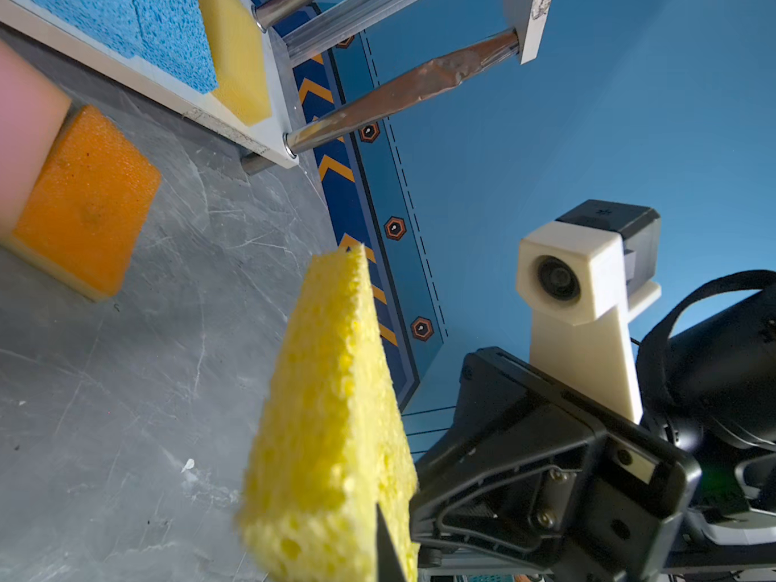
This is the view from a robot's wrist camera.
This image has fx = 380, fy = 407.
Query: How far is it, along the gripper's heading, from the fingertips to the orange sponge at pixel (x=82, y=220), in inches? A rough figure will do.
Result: 7 inches
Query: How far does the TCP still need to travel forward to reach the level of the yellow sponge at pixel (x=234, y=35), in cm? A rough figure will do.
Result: 35 centimeters
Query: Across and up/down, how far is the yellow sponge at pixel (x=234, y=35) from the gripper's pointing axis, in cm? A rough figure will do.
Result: Left 9 centimeters, up 12 centimeters
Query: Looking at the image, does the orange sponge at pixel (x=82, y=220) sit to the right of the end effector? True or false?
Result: False
